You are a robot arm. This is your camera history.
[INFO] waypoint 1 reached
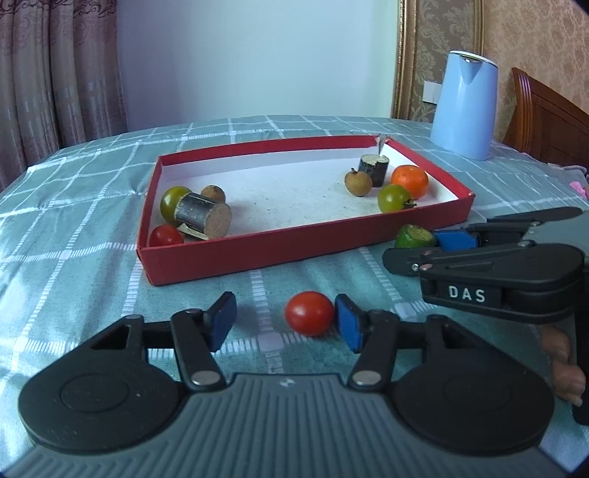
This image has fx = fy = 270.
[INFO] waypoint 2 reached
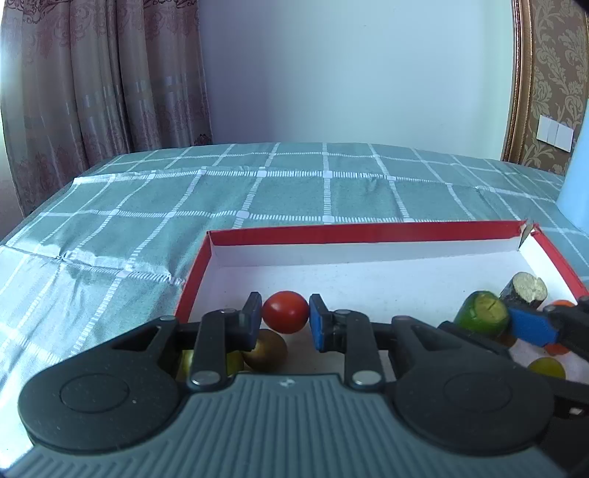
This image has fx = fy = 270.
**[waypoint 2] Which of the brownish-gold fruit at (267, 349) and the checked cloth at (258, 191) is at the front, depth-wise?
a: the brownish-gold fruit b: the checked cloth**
a

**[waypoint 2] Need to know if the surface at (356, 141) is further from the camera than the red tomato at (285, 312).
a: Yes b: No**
a

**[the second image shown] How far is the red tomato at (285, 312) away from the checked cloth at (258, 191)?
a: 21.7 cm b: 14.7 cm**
a

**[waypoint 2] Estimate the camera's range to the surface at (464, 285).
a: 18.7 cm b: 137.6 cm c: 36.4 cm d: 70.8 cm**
a

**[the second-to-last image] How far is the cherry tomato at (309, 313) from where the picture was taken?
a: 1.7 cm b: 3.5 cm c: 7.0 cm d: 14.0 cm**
d

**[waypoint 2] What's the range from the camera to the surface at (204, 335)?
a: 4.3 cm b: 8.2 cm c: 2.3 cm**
b

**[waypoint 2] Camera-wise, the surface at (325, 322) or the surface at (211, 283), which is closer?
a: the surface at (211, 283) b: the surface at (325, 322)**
b

